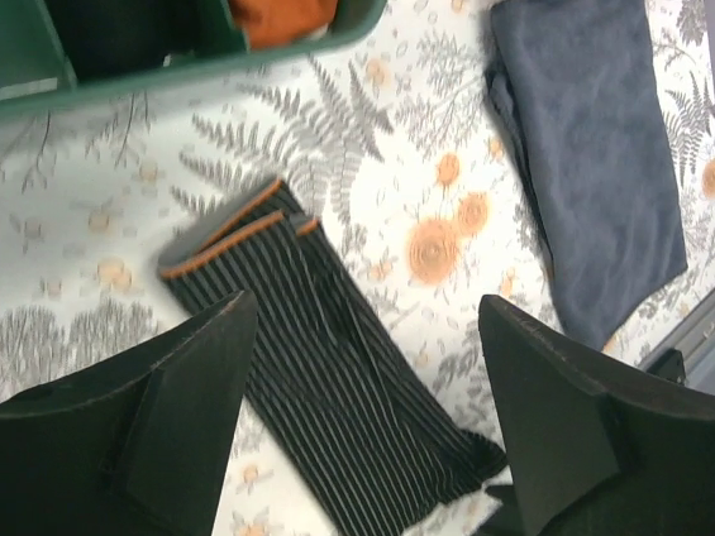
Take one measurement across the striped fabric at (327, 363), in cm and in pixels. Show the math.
True span ≈ 8.8 cm
Endpoints: (258, 412), (381, 326)
Span in the image = √((381 - 258)² + (412 - 326)²) = 150 px
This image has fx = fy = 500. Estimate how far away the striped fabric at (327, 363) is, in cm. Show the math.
Distance = focal length × true span / span in the image = 500 × 8.8 / 150 = 29.3 cm
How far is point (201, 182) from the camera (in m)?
0.26
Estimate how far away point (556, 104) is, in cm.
34.7
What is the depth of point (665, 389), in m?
0.08
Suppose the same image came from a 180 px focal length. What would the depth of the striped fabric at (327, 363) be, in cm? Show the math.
Distance = focal length × true span / span in the image = 180 × 8.8 / 150 = 10.6 cm
